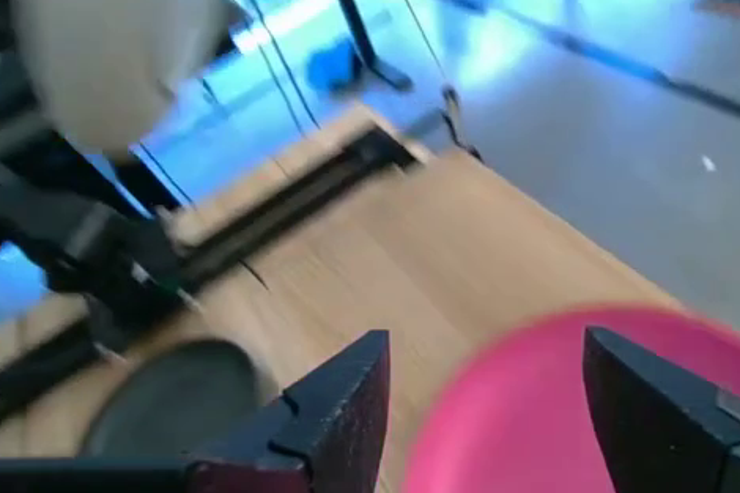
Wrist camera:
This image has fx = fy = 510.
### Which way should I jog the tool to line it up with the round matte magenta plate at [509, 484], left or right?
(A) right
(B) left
A

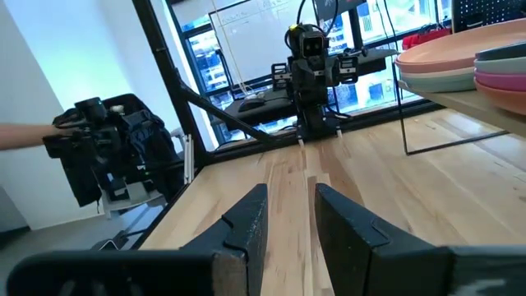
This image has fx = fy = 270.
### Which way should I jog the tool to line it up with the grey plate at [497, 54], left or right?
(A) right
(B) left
A

